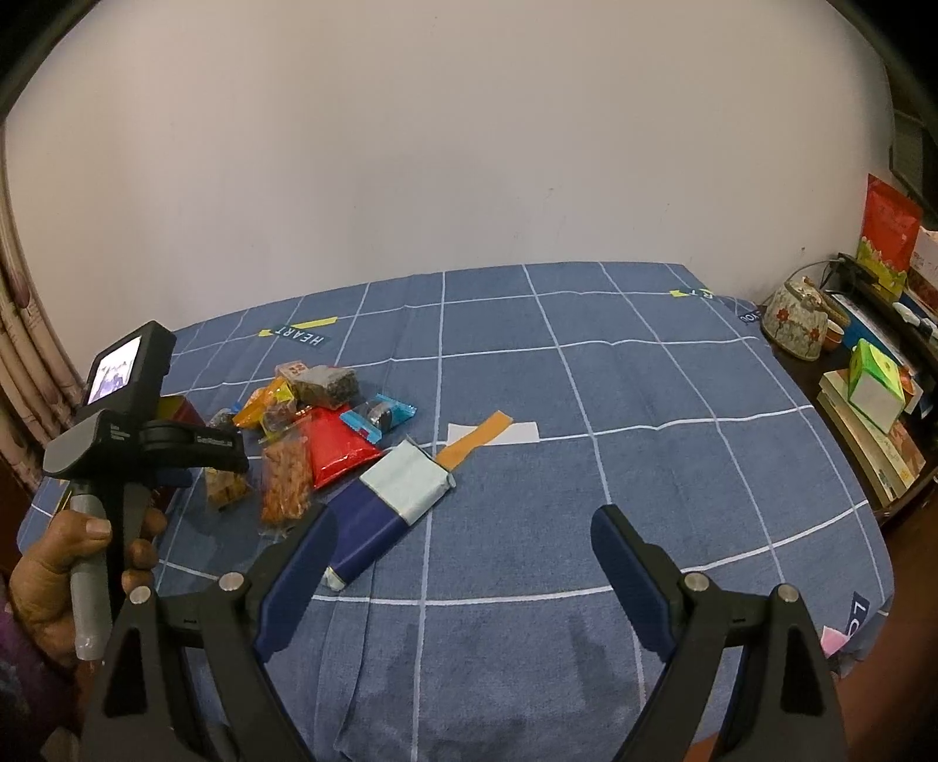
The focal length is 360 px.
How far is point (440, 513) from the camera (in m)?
0.244
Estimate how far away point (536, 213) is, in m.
0.487
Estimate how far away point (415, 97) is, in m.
0.367
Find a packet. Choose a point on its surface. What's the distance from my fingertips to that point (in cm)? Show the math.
Where the fingertips would meet: pixel (465, 505), depth ≈ 12.9 cm
Packet: pixel (376, 416), depth ≈ 28.8 cm
Ahead = object depth - fingertip depth = 28.8 - 12.9 = 15.9 cm
Right of the fingertips ≈ -7.1 cm
Down from the fingertips ≈ -2.8 cm
Total distance = sqrt(ahead^2 + right^2 + down^2) = sqrt(15.9^2 + (-7.1)^2 + (-2.8)^2) = 17.6 cm
